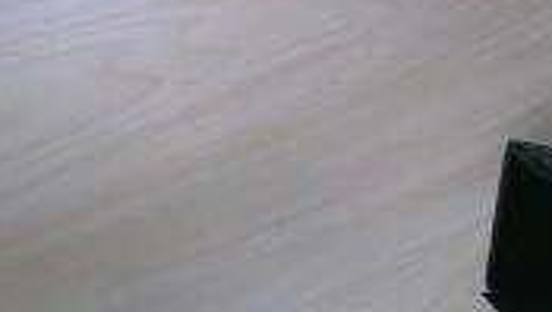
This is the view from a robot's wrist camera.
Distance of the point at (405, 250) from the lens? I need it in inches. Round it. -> About 15 in.
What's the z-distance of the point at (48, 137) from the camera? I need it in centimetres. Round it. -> About 30 cm.
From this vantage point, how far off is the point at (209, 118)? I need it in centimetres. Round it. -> About 33 cm.
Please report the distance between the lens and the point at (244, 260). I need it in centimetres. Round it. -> About 34 cm.
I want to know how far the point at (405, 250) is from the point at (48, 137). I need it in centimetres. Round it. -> About 20 cm.
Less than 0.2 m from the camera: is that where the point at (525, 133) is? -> No.
